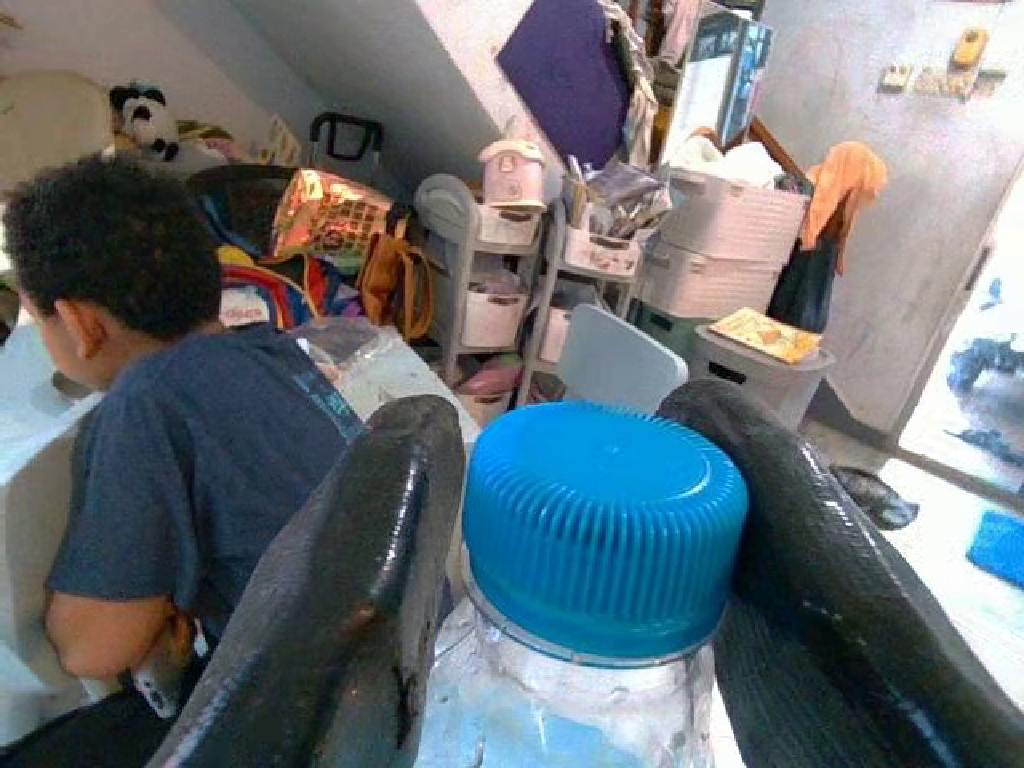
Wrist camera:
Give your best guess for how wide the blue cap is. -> 1 inch
